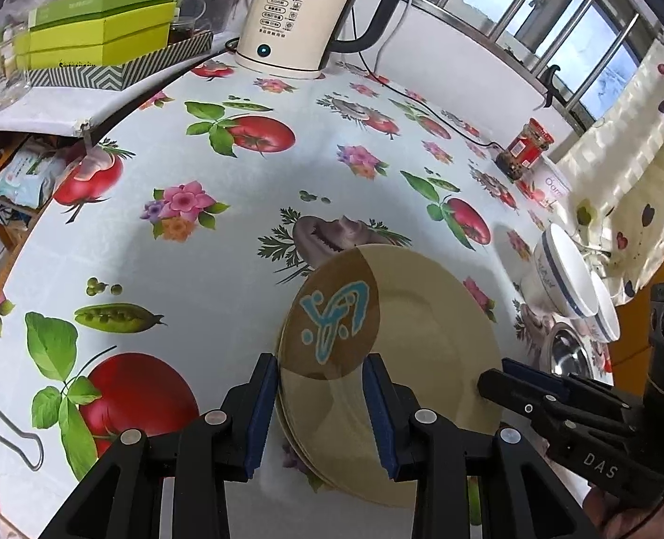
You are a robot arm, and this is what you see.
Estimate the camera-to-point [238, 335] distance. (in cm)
Around 15.0 cm.

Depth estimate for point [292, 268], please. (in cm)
18.5 cm.

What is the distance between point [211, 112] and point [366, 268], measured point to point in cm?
Approximately 23.0 cm.

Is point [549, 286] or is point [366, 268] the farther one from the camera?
Point [549, 286], it's more distant.

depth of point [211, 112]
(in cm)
About 24.7 cm from the camera.

